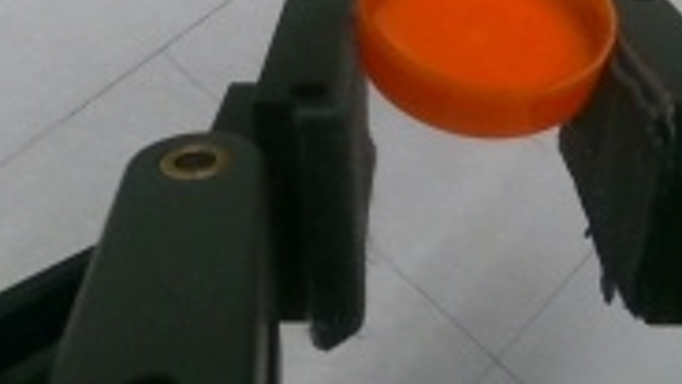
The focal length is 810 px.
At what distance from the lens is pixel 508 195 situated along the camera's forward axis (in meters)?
0.153

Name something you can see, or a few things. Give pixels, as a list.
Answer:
- orange cap (482,27)

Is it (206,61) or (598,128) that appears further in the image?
(206,61)

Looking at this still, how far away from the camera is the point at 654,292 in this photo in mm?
85

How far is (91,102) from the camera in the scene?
16.6 centimetres

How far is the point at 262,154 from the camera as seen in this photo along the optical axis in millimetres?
79

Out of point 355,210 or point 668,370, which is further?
point 668,370

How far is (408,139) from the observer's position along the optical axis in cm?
15.9

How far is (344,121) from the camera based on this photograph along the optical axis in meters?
0.078

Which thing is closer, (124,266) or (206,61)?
(124,266)

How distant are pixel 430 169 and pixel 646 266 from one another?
0.075 metres

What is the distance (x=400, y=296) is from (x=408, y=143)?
0.031m

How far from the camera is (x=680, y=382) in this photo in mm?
136

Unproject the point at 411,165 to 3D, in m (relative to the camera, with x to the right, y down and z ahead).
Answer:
(0.014, -0.005, 0.156)

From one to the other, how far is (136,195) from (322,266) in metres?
0.021

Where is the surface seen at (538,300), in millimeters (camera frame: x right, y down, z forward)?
(35, 19, 144)

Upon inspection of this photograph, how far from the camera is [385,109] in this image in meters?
0.162

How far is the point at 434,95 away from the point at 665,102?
0.079ft
